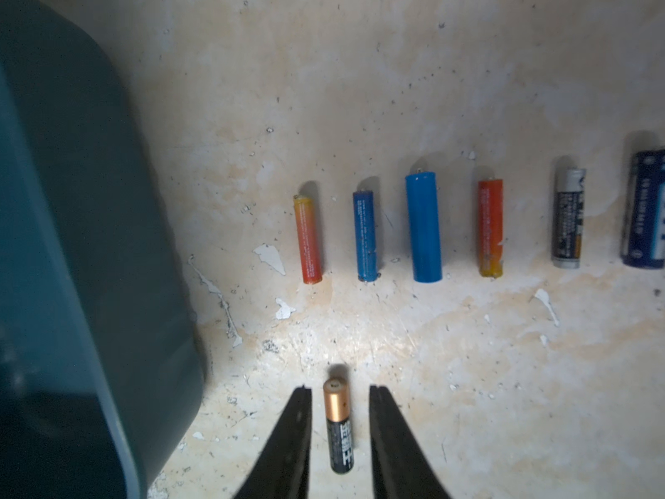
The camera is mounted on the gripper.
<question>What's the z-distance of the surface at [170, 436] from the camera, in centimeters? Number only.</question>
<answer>13.4</answer>
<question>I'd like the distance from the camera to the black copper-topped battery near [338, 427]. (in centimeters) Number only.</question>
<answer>15.4</answer>
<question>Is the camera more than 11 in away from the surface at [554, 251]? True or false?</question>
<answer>False</answer>
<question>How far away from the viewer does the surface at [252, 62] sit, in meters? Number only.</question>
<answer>0.137</answer>
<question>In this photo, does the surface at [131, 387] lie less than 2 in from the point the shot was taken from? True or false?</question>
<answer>False</answer>
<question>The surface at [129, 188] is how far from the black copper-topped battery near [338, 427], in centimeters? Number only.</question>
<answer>15.7</answer>
